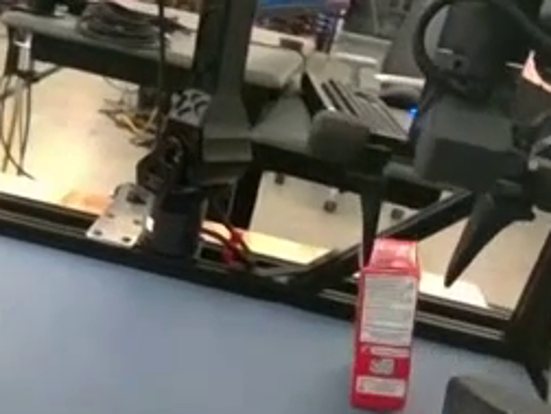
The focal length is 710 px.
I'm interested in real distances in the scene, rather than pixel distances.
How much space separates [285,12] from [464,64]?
709 mm

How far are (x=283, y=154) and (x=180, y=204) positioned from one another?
437 mm

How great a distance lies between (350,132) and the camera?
0.493 m

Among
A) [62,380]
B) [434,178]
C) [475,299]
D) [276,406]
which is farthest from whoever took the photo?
[475,299]

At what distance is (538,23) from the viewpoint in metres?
0.467

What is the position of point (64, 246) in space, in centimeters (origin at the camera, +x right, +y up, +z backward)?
(-21.6, -3.9, -70.5)

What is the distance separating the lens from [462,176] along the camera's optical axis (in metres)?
0.456

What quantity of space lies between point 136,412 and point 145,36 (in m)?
0.749

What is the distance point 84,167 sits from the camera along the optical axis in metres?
3.120

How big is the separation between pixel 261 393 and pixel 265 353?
6.1 centimetres

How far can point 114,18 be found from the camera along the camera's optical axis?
111.3 cm

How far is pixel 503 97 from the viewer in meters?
0.484

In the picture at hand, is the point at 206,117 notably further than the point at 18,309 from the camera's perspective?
Yes

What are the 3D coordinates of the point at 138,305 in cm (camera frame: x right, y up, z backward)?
(-12.6, -9.0, -64.0)

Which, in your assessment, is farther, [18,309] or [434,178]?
[18,309]

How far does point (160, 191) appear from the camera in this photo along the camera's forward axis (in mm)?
701

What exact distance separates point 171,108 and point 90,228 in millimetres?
147

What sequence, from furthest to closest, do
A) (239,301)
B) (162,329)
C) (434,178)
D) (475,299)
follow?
(475,299)
(239,301)
(162,329)
(434,178)

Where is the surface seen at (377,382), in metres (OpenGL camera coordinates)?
(0.078, -0.138, -0.570)

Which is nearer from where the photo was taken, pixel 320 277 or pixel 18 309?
pixel 18 309

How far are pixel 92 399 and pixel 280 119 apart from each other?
2.650 feet

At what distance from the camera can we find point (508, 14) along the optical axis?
0.470 metres

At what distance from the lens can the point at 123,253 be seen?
0.708 m
